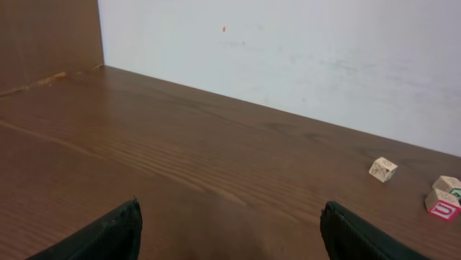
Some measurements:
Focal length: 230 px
Is the squared-up cube located at <442, 204> right of the gripper or left of it?
=> Right, I think.
i need the depth for the squared-up cube located at <442, 204>
Round it.
=> 14 in, roughly.
